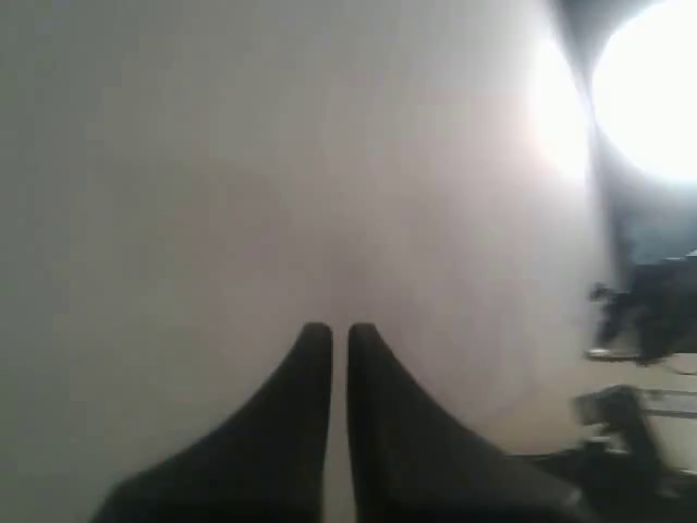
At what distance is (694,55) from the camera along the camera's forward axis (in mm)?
974
